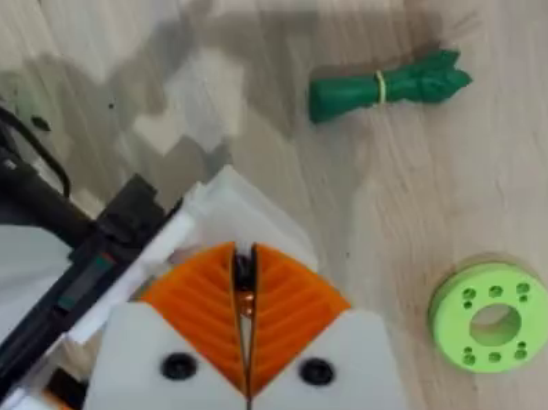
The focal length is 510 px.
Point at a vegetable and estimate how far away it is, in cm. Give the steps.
Position in the image: (388, 87)
Edge pixels: (308, 106), (461, 70)
Span in pixels = sqrt((461 - 308)**2 + (106 - 70)**2) = 157 px
True span ~ 9.6 cm
Depth = focal length * true span / span in pixels = 510 * 9.6 / 157 = 31.2 cm
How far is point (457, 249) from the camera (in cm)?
38.3
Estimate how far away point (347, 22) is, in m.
0.332
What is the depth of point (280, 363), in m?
0.128
